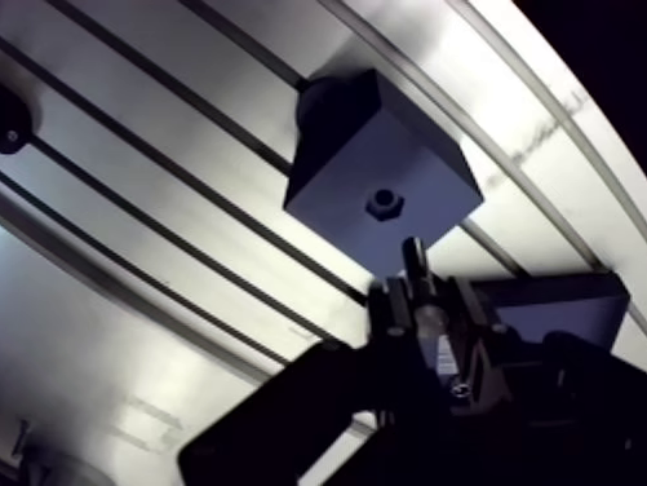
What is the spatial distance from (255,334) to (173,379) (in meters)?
0.099

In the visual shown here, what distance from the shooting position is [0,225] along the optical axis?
339 millimetres

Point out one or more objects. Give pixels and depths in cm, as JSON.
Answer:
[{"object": "dark blue block", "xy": [362, 155], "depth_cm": 23.5}]

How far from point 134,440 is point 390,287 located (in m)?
0.464

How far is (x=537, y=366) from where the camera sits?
108 millimetres

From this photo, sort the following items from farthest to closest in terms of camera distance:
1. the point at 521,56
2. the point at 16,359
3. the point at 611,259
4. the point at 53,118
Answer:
the point at 16,359 → the point at 611,259 → the point at 53,118 → the point at 521,56

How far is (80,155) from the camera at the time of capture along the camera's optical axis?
12.50 inches

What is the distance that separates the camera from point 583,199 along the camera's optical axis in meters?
0.319

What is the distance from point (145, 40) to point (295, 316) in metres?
0.240

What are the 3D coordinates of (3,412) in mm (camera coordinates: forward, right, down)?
(508, -410, 214)

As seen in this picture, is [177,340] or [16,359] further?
[16,359]

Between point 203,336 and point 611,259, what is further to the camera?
point 203,336

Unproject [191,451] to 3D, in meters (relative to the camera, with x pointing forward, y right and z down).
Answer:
(0.091, -0.027, 0.042)

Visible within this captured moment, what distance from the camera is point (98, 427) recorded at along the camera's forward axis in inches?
19.59

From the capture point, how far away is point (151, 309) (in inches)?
15.65

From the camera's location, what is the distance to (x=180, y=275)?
376mm

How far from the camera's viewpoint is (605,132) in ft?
0.948

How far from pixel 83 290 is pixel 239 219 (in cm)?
15.1
